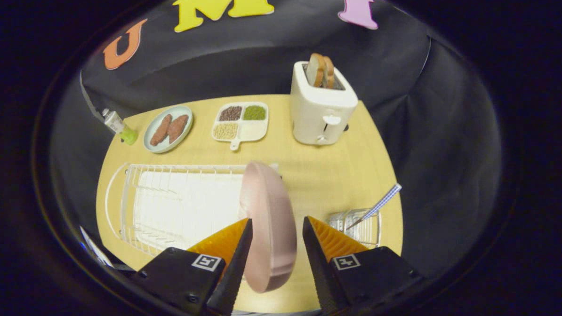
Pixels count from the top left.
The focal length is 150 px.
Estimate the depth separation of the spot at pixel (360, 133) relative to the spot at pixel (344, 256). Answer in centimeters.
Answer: 39.0 cm, approximately.
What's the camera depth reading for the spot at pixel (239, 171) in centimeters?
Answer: Close to 36.1 cm.
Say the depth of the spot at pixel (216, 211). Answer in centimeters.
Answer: It's roughly 30.5 cm from the lens.
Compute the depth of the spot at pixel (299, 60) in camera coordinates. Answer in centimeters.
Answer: Close to 45.5 cm.
